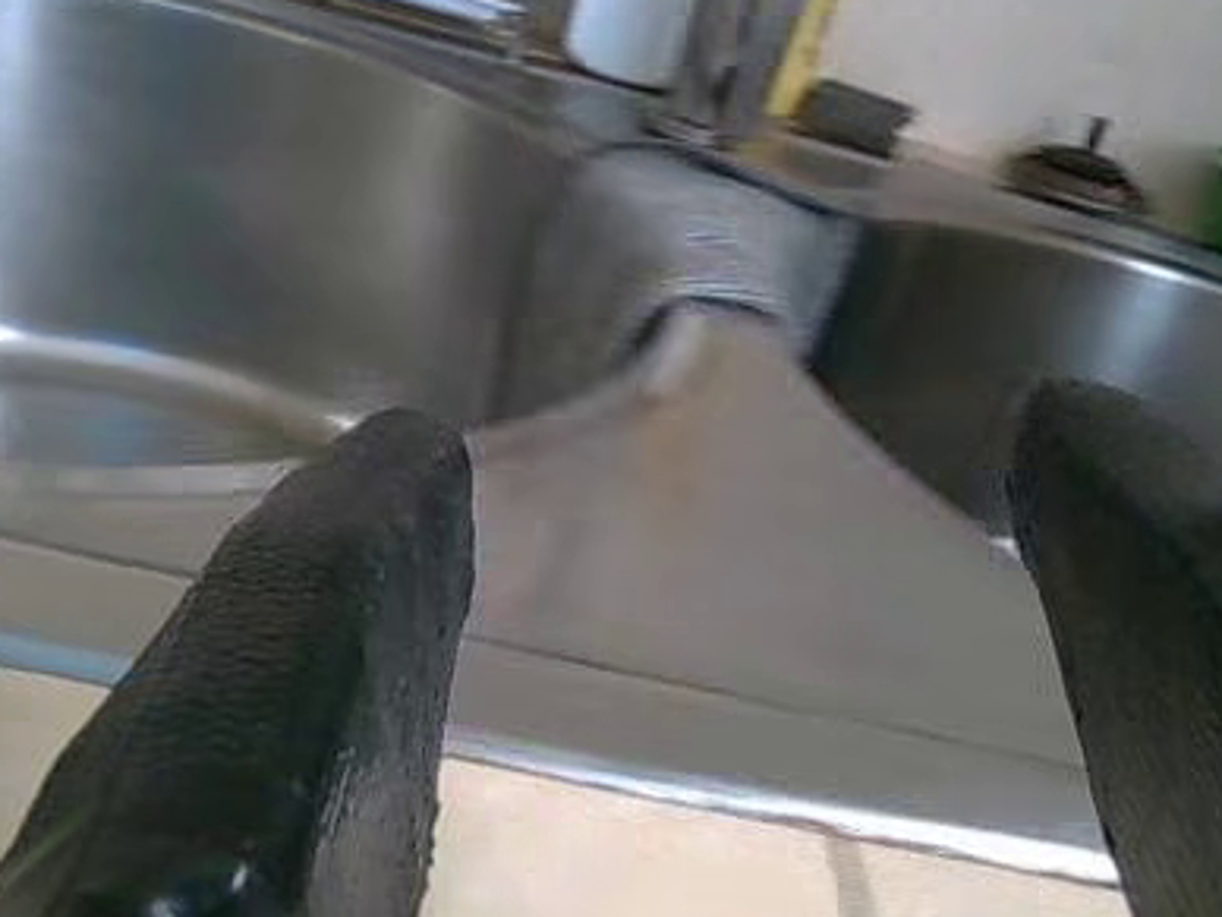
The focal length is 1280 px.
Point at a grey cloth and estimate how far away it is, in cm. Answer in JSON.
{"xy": [647, 234], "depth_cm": 40.7}
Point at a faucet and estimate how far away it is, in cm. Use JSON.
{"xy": [751, 7], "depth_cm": 51.7}
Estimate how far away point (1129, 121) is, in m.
0.671
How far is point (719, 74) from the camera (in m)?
0.502
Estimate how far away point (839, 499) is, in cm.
26.9
